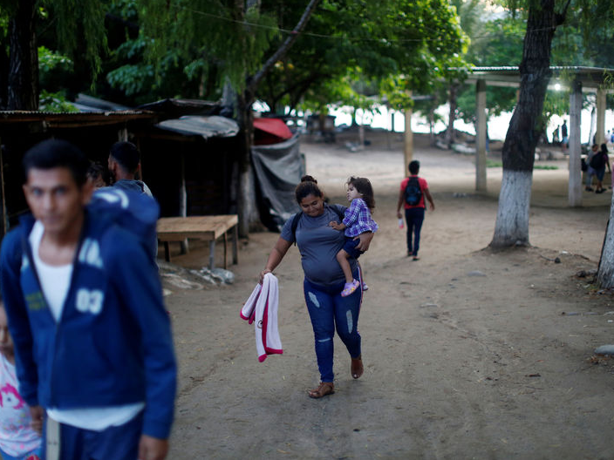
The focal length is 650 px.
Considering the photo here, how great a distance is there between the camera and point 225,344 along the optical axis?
717 cm

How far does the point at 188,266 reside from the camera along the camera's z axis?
40.9 feet

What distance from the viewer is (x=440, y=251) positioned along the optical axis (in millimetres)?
13576

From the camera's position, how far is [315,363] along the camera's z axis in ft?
20.6

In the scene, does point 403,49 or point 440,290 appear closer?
point 440,290

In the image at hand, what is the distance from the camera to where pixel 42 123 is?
28.9 feet

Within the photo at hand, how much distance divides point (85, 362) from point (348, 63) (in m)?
17.2

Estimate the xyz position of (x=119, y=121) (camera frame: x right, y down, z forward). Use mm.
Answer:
(-3048, -1769, 10660)

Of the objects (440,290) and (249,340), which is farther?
(440,290)

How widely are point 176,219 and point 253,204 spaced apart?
4.63 m

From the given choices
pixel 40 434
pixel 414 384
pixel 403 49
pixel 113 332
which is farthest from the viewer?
pixel 403 49

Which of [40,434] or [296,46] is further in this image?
[296,46]

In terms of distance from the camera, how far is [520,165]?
12.0 m

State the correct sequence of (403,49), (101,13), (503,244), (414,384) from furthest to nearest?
(403,49)
(503,244)
(101,13)
(414,384)

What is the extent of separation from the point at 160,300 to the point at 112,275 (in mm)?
188

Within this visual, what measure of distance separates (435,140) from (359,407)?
42.7m

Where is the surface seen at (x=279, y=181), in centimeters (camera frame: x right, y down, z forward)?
(-73, -129, 1744)

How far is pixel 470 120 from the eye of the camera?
161ft

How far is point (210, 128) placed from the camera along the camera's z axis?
13669mm

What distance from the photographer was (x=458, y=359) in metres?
6.30

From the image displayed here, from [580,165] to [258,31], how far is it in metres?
11.1

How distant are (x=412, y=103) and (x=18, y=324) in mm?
22646

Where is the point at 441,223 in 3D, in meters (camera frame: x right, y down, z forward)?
(3.56, -0.17, 17.21)
